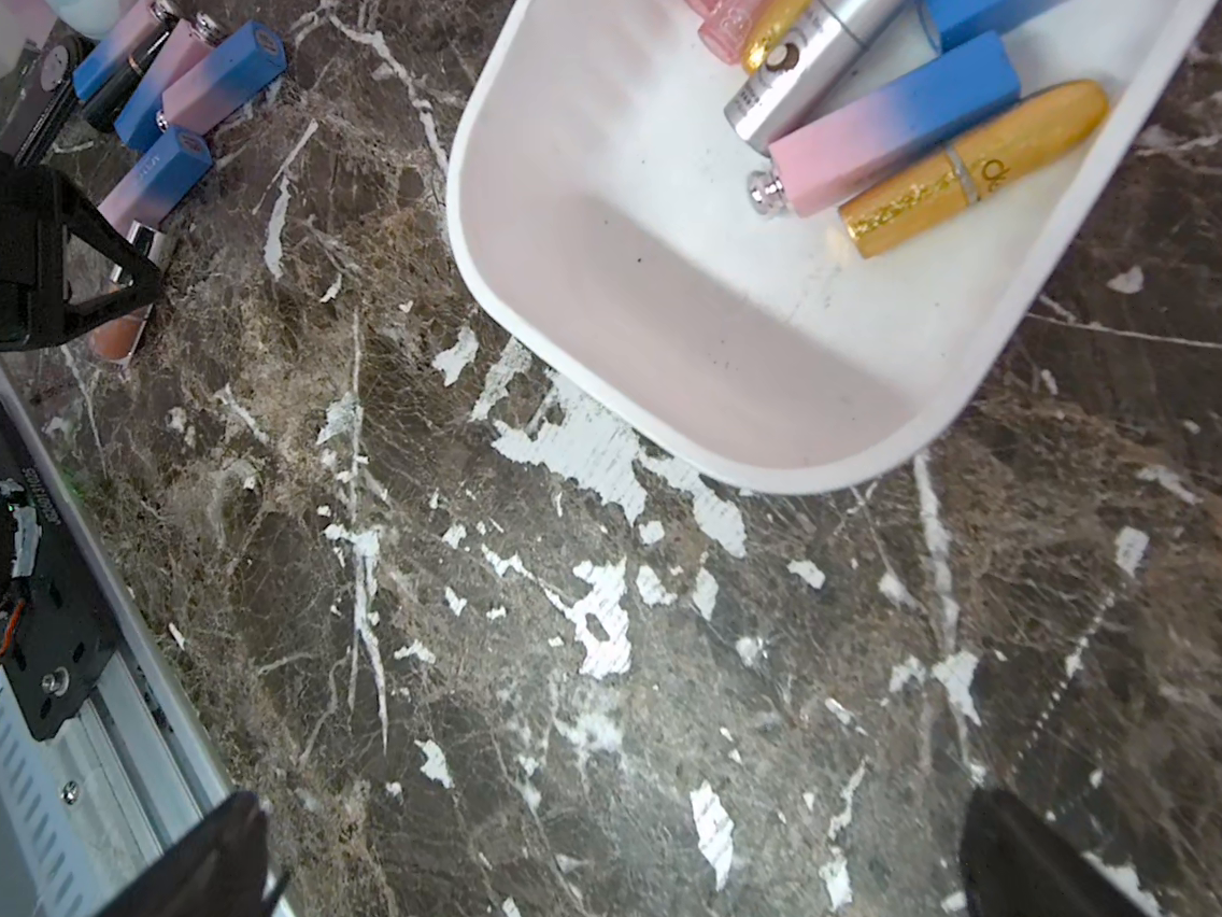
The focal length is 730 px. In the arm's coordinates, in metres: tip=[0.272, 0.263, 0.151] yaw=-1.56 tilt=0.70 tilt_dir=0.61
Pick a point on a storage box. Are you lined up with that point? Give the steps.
Storage box: at (789, 362)
Spot straight below the gripper: (816, 573)
Offset right in the image ≈ -0.007 m
Offset up in the image ≈ 0.062 m
Image right, in the arm's axes = (cos(yaw), sin(yaw)) = (cos(-1.56), sin(-1.56)) = (0.011, -1.000)
Image up, in the arm's axes = (-sin(yaw), cos(yaw)) = (1.000, 0.011)
Move = offset right · image right + offset up · image up = -0.007 · (0.011, -1.000) + 0.062 · (1.000, 0.011) = (0.062, 0.008) m
New position = tip + move = (0.272, 0.263) + (0.062, 0.008) = (0.334, 0.271) m
Length of the move = √(0.062² + 0.008²) = 0.063 m
Lined up (within 0.02 m)? 0.063 ≥ 0.02, so no
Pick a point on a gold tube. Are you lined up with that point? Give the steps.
Gold tube: at (1054, 120)
Spot straight below the gripper: (816, 573)
Offset right in the image ≈ 0.068 m
Offset up in the image ≈ 0.121 m
Image right, in the arm's axes = (cos(yaw), sin(yaw)) = (cos(-1.56), sin(-1.56)) = (0.011, -1.000)
Image up, in the arm's axes = (-sin(yaw), cos(yaw)) = (1.000, 0.011)
Move = offset right · image right + offset up · image up = 0.068 · (0.011, -1.000) + 0.121 · (1.000, 0.011) = (0.122, -0.067) m
New position = tip + move = (0.272, 0.263) + (0.122, -0.067) = (0.394, 0.196) m
Length of the move = √(0.122² + (-0.067)²) = 0.139 m
Lined up (within 0.02 m)? 0.139 ≥ 0.02, so no
